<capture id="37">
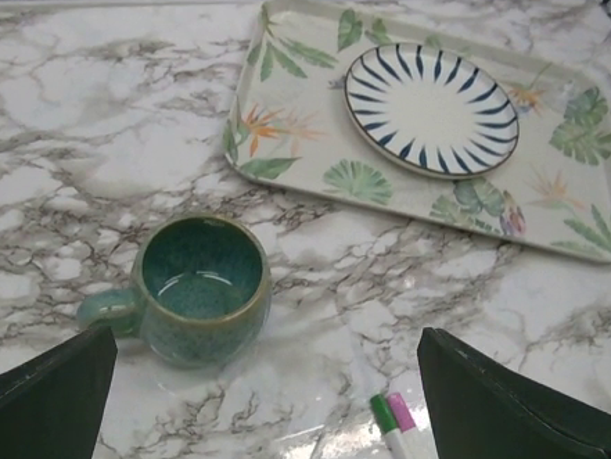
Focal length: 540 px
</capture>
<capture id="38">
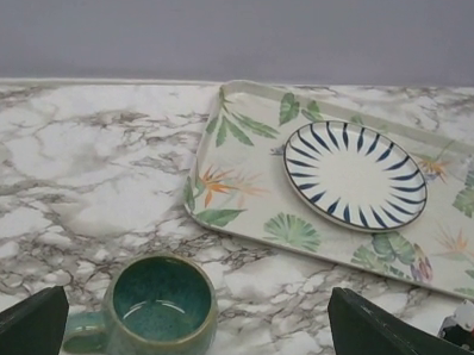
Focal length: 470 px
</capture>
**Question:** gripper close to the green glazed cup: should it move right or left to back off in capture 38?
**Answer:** right

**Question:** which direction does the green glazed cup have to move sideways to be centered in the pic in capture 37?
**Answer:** right

